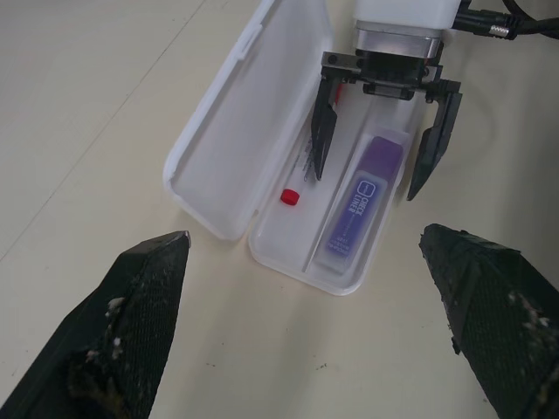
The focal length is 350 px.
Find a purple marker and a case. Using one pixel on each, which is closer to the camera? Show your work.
Purple marker: pixel (381, 161), depth ≈ 25.7 cm
Case: pixel (230, 161), depth ≈ 21.9 cm
Comparison: 21.9 < 25.7
Closer to the camera: case
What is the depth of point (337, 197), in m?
0.263
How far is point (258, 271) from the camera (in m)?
0.250
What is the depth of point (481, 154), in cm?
27.0
